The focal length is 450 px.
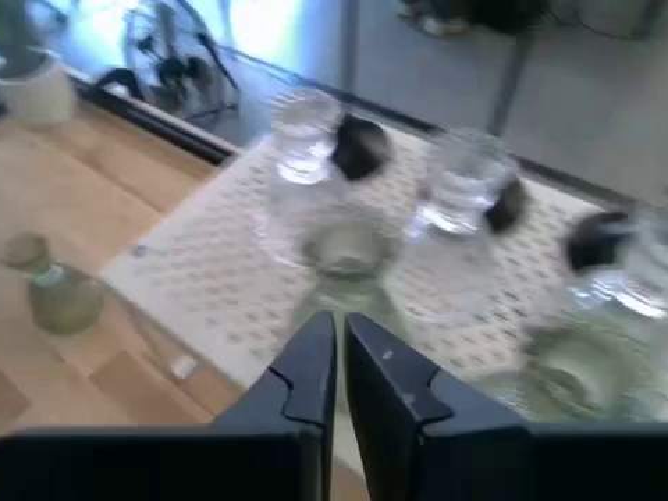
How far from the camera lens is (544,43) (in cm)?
246.1

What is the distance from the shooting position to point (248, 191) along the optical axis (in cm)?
31.4

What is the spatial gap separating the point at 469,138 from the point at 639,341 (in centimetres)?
11.0

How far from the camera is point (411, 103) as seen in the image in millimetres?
2136

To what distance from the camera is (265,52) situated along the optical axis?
2440 millimetres

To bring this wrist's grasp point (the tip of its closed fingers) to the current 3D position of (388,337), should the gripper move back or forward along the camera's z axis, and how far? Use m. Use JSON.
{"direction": "back", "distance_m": 0.020}

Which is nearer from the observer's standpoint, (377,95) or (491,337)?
(491,337)

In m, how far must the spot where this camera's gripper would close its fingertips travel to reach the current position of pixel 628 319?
0.150

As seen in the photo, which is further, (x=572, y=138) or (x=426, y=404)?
(x=572, y=138)

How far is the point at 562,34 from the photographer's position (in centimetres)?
252.8

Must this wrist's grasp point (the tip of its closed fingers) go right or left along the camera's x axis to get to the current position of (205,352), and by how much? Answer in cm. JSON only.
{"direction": "left", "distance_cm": 7.1}

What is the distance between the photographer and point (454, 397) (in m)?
0.066

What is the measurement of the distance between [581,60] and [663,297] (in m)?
2.647

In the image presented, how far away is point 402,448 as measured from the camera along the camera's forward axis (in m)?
0.065

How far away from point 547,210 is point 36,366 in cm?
44.0

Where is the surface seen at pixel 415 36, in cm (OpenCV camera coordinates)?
(44.6, -118.5, 252.3)

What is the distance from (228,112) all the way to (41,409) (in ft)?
6.307

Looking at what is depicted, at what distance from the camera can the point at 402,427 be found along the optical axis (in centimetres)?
6.5

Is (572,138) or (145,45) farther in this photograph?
(572,138)

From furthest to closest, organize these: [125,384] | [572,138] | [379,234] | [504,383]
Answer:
1. [572,138]
2. [125,384]
3. [504,383]
4. [379,234]

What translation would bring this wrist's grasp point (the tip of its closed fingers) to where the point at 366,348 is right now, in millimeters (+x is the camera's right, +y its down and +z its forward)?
(3, 0, -26)

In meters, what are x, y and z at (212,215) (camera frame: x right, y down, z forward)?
(-0.082, -0.024, 0.299)

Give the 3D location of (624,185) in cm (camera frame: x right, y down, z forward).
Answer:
(111.5, -25.0, 180.6)

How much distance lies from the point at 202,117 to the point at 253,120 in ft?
0.861

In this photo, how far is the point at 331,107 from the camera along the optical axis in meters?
0.229

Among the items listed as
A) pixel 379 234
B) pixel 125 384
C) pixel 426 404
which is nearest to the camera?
pixel 426 404

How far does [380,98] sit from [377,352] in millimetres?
2226
